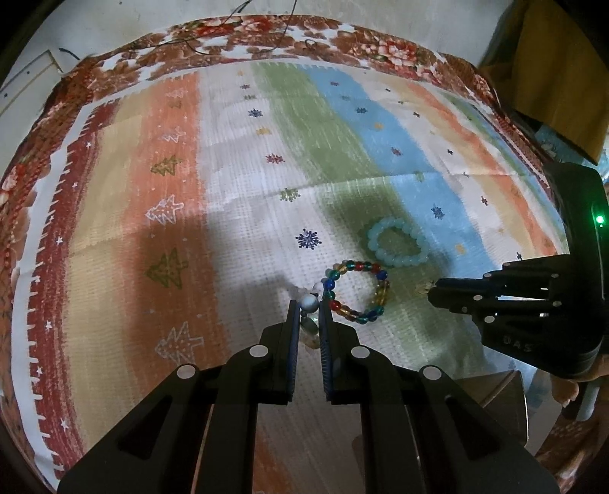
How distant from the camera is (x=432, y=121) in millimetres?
412

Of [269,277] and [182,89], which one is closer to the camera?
[269,277]

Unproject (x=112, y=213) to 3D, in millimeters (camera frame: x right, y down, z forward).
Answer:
(-218, -42, 190)

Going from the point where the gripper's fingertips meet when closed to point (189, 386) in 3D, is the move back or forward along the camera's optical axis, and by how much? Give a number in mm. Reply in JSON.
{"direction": "back", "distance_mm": 76}

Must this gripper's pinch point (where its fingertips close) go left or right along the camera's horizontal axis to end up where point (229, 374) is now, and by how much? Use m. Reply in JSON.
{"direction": "left", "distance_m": 0.024}

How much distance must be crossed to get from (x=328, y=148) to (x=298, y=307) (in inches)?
9.39

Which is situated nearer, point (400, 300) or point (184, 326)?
point (184, 326)

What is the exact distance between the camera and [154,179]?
218 millimetres

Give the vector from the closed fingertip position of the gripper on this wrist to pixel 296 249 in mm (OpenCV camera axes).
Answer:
(-11, -36, 80)

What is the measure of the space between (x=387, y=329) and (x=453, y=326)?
8.4 centimetres

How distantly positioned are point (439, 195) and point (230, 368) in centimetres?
33.1

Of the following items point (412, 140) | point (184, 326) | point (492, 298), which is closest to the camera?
point (492, 298)

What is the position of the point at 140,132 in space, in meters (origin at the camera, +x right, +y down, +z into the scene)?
(-0.253, -0.180, 0.251)

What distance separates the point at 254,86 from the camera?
1.128 ft

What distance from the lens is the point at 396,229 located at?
9.63 inches

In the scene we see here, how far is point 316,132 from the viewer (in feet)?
0.99

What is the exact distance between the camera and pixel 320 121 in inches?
12.50

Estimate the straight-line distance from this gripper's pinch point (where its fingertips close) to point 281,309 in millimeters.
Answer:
58

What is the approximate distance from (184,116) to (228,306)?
0.30 meters

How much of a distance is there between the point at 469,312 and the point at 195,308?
20.7 cm

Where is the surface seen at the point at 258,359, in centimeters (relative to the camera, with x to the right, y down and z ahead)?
(-1.6, 3.6, 7.0)

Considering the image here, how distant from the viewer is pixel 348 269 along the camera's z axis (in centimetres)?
21.1

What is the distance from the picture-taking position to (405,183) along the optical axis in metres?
0.28

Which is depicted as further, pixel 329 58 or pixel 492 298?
pixel 329 58

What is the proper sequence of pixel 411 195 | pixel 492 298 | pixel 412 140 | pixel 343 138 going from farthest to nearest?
1. pixel 412 140
2. pixel 343 138
3. pixel 411 195
4. pixel 492 298

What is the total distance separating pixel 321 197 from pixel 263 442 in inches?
9.24

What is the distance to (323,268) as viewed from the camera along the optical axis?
20.7 cm
